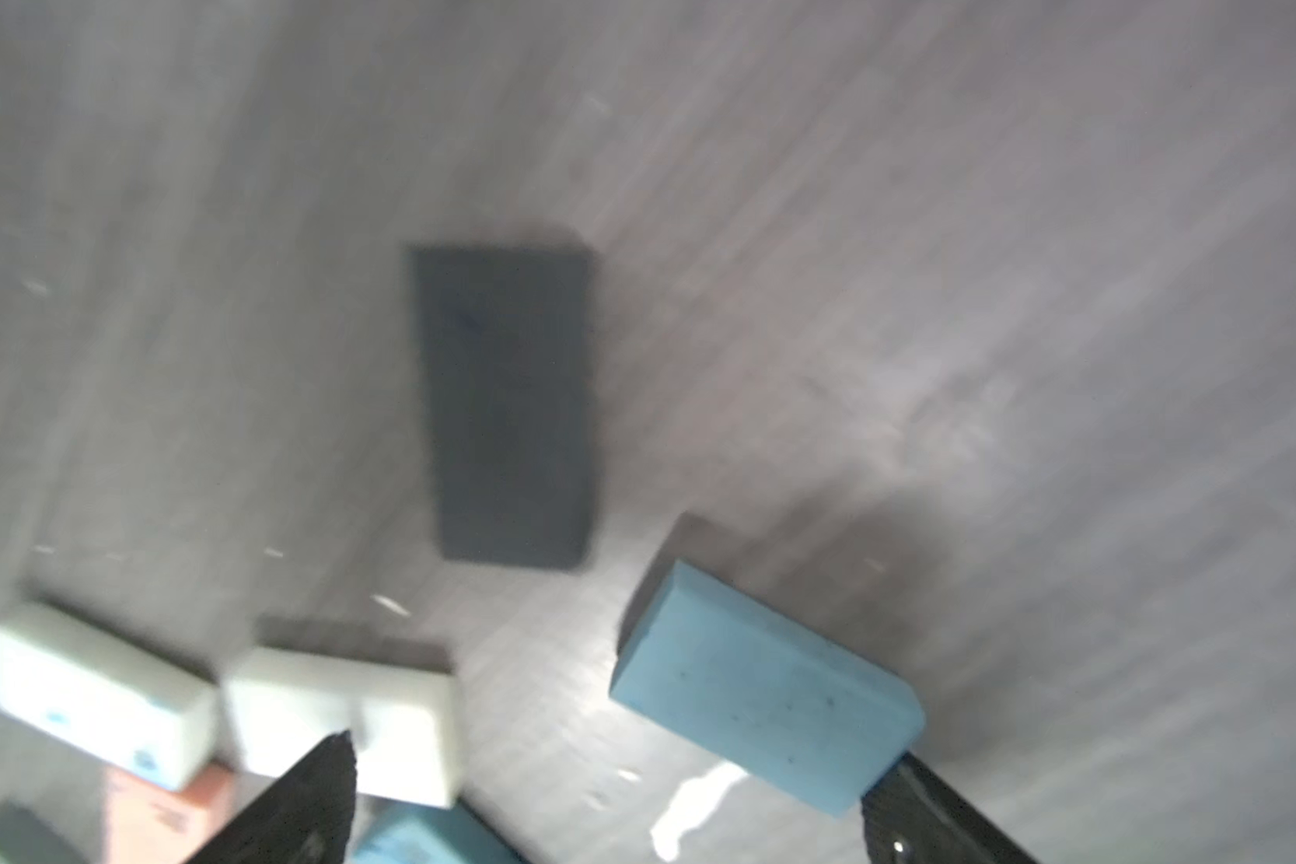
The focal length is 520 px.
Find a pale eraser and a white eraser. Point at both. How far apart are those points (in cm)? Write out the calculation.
Pale eraser: at (158, 824), depth: about 12.4 cm
White eraser: at (75, 682), depth: about 11.3 cm
Gap across the image: about 3.7 cm
Depth gap = 12.4 - 11.3 = 1.1 cm
Total distance = sqrt(gap across the image^2 + depth gap^2) = sqrt(3.7^2 + 1.1^2) = 3.9 cm
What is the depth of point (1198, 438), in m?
0.068
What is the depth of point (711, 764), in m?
0.099
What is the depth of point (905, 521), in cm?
7.8
